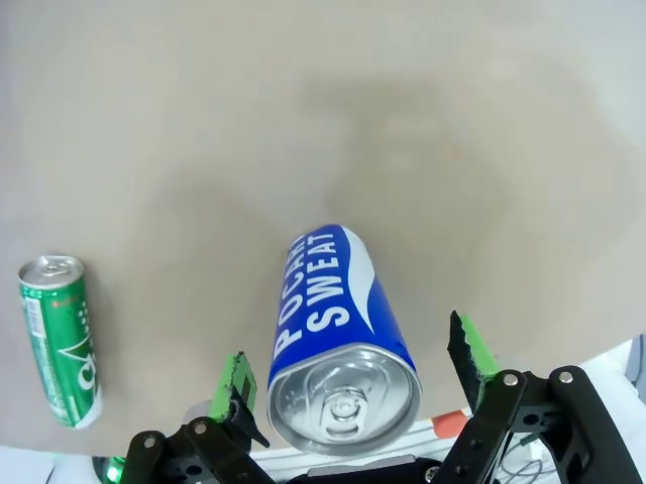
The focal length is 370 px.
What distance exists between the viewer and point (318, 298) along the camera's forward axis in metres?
0.137

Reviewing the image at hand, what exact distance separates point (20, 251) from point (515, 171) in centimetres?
37.7

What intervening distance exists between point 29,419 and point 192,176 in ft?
1.160

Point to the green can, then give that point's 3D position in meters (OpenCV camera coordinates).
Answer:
(60, 338), at (-0.179, 0.062, 0.198)

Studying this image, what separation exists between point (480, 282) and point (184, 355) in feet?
0.736

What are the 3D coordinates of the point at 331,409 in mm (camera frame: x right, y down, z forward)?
(2, 53, 111)

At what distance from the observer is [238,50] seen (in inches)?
7.53

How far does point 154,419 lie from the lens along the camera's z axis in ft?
0.905

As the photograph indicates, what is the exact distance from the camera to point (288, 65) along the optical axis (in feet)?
0.642

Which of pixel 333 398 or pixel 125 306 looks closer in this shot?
pixel 333 398

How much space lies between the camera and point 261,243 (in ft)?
0.753

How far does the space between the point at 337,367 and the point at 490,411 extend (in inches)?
1.84

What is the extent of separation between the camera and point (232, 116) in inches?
8.03

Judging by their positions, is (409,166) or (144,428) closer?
(409,166)

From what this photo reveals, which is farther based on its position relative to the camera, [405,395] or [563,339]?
[563,339]

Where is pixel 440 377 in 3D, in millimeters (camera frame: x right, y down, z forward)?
(93, 104, 270)

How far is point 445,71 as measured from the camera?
199mm

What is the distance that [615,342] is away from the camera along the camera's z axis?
0.274 meters
